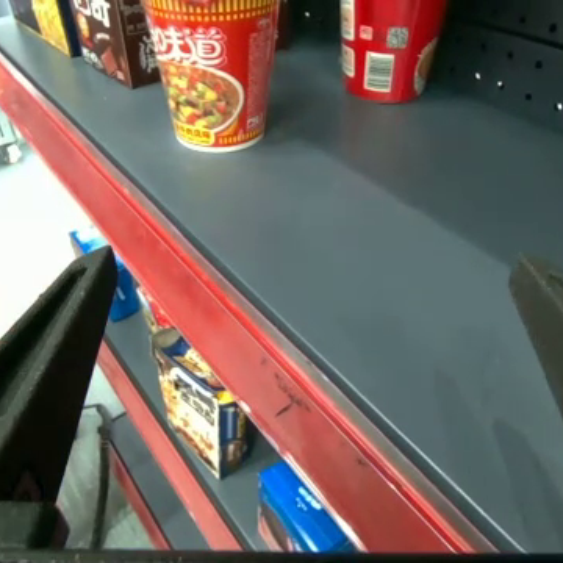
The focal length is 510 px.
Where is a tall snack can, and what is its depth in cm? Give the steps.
Pixel: (211, 33)
Edge pixels: (161, 75), (269, 75)
Size in the image = 269 - 161 = 108 px
True size: about 7.7 cm
Depth = focal length * true size / size in the image = 510 * 7.7 / 108 = 36.4 cm
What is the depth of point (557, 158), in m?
0.385
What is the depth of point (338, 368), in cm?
24.6
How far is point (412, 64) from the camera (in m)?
0.445
